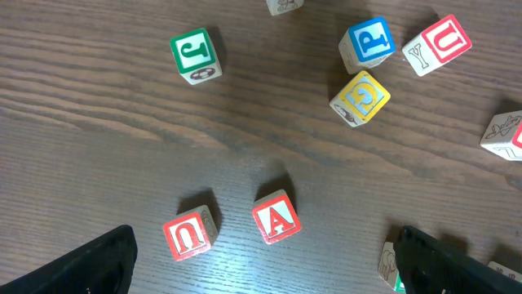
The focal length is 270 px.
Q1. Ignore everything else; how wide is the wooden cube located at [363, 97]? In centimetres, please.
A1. Probably around 3.7 cm.

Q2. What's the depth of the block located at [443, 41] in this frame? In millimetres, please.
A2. The camera is 201 mm from the block located at [443, 41].

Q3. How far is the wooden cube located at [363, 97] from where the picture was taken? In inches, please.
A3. About 7.9 in from the camera.

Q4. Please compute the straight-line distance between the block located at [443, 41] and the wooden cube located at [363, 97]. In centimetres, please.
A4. Roughly 7.6 cm in a straight line.

